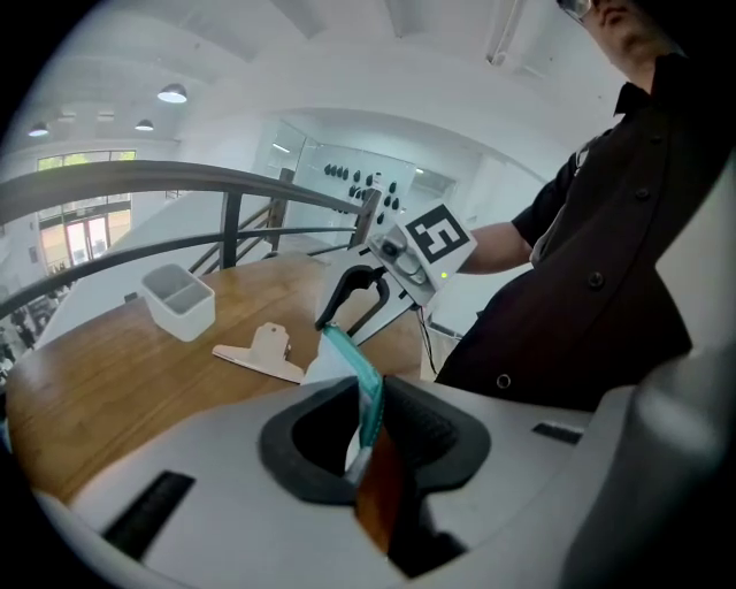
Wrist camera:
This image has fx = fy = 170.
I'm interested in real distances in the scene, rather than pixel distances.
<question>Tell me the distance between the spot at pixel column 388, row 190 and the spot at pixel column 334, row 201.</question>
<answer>3.03 m</answer>
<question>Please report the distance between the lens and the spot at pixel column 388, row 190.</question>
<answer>3.55 m</answer>
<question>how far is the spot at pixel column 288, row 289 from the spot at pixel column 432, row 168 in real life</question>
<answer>3.81 m</answer>
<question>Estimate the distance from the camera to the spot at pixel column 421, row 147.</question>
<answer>2.67 m</answer>
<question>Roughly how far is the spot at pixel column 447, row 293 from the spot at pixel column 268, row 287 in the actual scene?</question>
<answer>2.07 m</answer>
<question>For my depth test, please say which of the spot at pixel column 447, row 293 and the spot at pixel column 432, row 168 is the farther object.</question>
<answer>The spot at pixel column 432, row 168</answer>
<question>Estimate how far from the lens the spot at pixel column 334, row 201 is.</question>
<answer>1.11 m</answer>
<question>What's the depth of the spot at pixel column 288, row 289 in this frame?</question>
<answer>0.48 m</answer>
